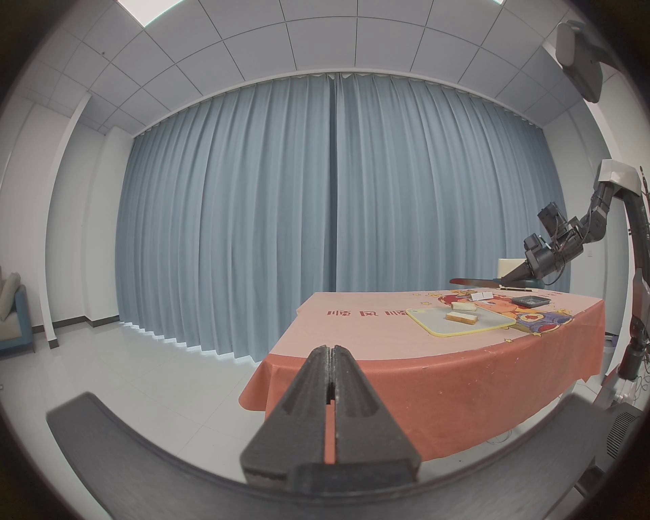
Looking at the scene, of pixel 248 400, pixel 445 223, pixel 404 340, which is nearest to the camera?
pixel 248 400

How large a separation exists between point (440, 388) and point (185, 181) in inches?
84.39

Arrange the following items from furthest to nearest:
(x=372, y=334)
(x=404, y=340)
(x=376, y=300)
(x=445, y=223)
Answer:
(x=445, y=223) → (x=376, y=300) → (x=372, y=334) → (x=404, y=340)

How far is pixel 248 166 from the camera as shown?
1347mm

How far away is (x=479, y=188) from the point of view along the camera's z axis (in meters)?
1.17

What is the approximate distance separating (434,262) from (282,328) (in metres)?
1.29

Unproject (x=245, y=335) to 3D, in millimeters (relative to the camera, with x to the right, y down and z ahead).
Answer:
(-686, 682, 1384)

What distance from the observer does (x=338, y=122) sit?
1266 mm

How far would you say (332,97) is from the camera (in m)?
1.31

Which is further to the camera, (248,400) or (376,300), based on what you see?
(376,300)

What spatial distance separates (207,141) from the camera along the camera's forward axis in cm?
138.6

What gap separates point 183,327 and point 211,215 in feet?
3.70

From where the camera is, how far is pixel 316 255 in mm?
1273

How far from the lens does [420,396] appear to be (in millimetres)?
182

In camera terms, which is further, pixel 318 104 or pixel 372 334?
pixel 318 104

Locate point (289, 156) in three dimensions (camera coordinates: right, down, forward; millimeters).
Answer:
(-284, -839, 1315)

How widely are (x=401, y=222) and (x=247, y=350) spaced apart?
1.69m

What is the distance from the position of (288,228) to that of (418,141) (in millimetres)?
1346

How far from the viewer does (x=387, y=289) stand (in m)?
1.26

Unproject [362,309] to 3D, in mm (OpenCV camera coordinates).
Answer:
(115, 159, 518)

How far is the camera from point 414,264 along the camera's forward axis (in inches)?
48.88

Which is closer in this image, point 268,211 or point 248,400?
point 248,400

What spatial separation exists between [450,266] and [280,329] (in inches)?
57.19
